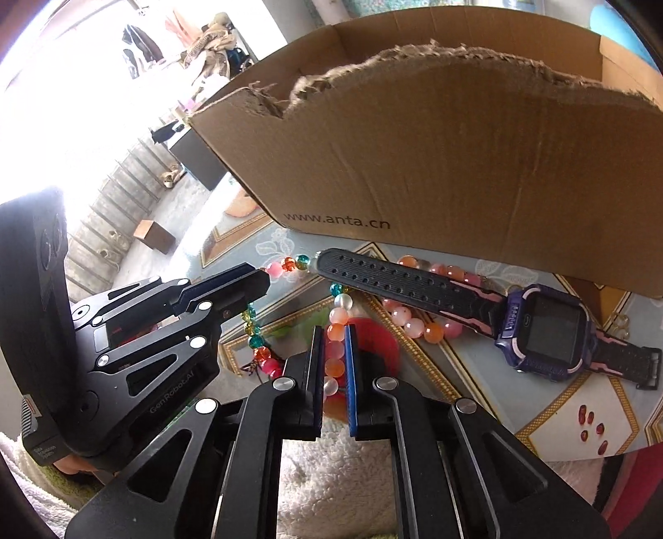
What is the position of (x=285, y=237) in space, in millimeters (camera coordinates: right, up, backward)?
(-46, 31, -218)

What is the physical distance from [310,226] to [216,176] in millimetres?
1445

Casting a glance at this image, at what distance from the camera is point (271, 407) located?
0.210 ft

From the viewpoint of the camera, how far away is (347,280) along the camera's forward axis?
151 millimetres

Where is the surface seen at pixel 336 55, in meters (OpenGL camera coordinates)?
(-0.002, 0.229, -0.197)

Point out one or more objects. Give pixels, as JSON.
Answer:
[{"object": "pink-and-orange pearly bracelet", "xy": [335, 367]}, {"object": "purple watch", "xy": [547, 328]}]

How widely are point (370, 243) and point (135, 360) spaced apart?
0.167 m

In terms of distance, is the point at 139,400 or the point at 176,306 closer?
the point at 139,400

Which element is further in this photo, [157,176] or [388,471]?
[157,176]

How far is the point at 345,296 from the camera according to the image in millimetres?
156

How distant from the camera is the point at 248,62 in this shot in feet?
4.765

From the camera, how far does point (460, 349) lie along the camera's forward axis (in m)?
0.123

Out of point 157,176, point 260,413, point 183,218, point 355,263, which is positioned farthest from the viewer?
point 157,176

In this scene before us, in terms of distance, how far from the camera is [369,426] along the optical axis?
6.3 cm

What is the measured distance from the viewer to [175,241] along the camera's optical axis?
4.179ft

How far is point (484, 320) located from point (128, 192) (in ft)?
8.364

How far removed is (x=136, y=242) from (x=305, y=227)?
2203 millimetres
